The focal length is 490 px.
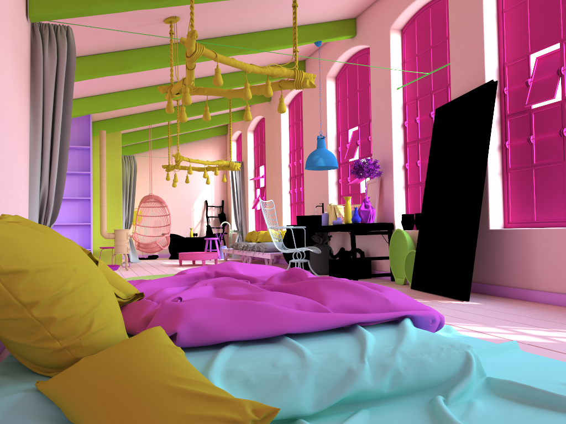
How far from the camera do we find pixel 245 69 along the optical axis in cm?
503

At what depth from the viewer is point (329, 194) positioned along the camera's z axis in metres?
8.82

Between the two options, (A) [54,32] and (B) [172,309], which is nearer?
(B) [172,309]

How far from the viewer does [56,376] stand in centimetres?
158

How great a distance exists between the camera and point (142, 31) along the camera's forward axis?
6.08 meters

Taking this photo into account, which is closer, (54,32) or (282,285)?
(282,285)

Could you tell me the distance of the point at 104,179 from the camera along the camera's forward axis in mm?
9784

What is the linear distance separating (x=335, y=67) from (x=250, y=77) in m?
1.68

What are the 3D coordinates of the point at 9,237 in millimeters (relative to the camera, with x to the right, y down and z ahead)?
(-912, 67, 1635)

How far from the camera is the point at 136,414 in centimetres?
135

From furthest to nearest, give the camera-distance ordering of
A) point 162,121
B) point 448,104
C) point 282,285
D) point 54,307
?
point 162,121
point 448,104
point 282,285
point 54,307

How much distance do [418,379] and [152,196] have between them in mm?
9721

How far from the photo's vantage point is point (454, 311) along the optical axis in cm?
425

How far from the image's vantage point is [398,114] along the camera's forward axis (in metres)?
6.97

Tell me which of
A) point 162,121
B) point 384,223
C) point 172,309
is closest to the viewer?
point 172,309

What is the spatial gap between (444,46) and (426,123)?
98 centimetres

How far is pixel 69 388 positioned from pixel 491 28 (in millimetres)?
5457

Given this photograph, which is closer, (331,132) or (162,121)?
(331,132)

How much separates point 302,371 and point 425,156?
5231 mm

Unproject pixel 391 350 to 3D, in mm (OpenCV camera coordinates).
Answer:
(461, 566, 2079)

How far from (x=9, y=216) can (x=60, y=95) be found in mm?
2710

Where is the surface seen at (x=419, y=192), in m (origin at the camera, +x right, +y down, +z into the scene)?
(1.87, -0.34, 6.69)

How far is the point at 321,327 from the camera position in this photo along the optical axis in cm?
223
